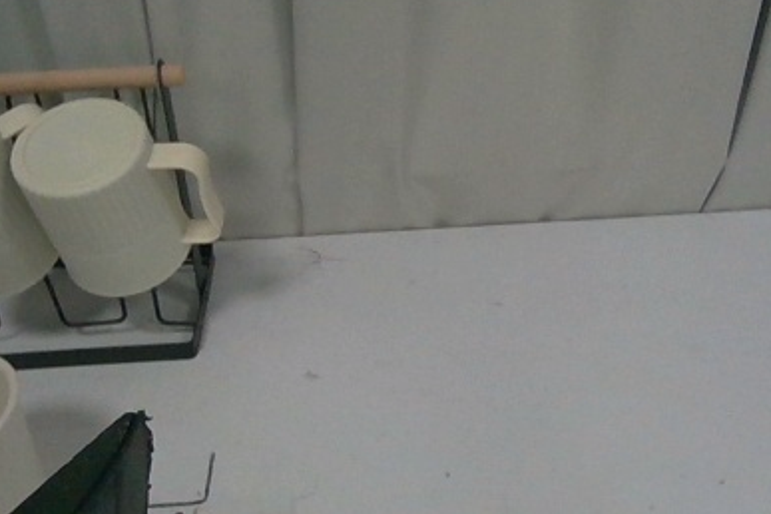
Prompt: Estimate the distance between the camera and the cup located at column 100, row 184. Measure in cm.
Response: 41.9cm or so.

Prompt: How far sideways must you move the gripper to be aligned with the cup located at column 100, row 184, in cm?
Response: 15.5cm left to line up with the cup located at column 100, row 184.

